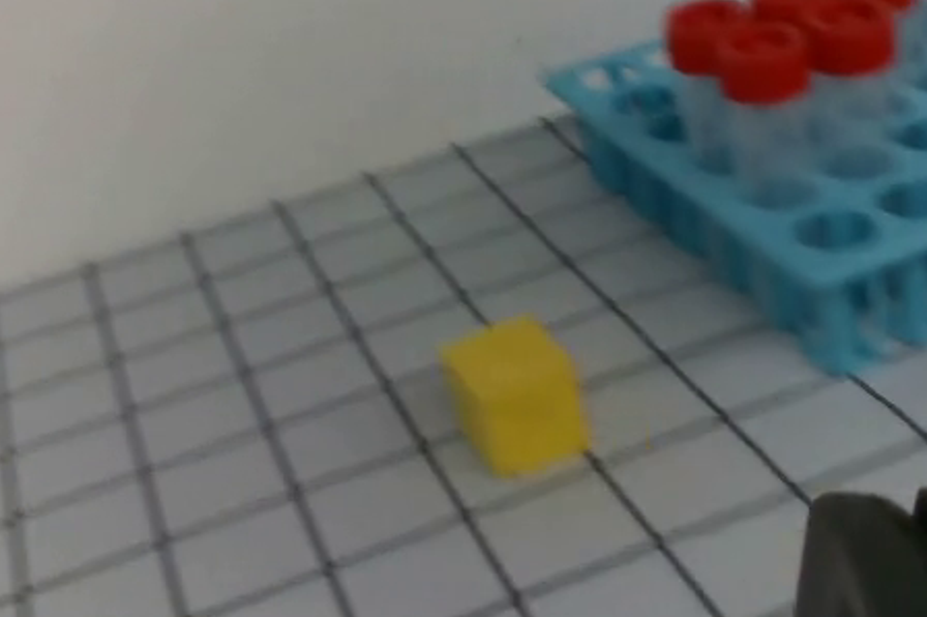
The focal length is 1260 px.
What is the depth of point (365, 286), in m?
0.55
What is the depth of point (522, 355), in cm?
41.7
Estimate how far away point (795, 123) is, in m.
0.42
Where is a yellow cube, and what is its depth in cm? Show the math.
Position in the image: (512, 379)
Edge pixels: (496, 326), (540, 468)
Size in pixels = √((540 - 496)² + (468 - 326)²) = 149 px
Real size ≈ 5.0 cm
Distance = focal length × real size / size in pixels = 1260 × 5.0 / 149 = 42.3 cm
